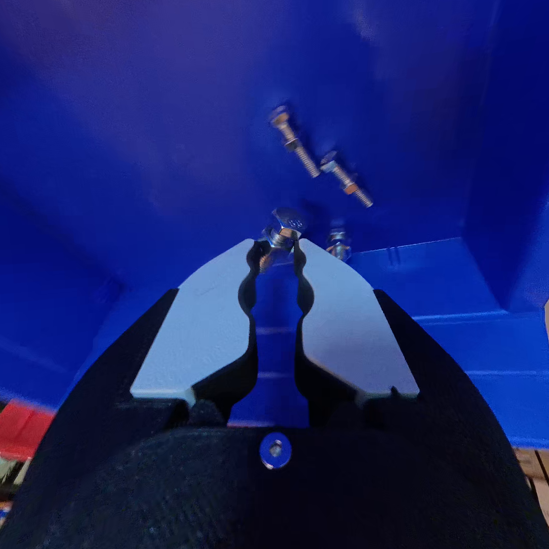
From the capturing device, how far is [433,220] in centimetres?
14.9

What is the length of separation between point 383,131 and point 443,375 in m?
0.101

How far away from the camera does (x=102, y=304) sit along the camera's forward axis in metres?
0.231

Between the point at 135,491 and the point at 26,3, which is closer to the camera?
the point at 135,491

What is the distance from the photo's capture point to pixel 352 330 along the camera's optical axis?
3.15 inches

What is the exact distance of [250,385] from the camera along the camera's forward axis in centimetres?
7.7

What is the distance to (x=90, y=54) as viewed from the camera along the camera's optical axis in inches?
4.33

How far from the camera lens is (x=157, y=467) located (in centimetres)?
4.9

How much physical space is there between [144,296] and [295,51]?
204mm

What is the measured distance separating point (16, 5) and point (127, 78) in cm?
4.1

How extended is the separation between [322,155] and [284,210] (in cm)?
3.3

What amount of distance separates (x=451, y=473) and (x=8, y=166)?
0.240m

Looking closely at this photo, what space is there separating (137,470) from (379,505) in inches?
1.58

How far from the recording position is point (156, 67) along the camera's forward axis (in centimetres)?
11.0

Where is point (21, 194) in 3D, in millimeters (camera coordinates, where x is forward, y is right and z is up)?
(177, -162, 53)

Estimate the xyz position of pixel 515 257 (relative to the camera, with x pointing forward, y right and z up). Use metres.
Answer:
(0.107, 0.096, 0.007)

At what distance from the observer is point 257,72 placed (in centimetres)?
10.6

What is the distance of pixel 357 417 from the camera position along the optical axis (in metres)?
0.059

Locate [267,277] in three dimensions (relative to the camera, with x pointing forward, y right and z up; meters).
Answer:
(0.195, -0.004, -0.001)
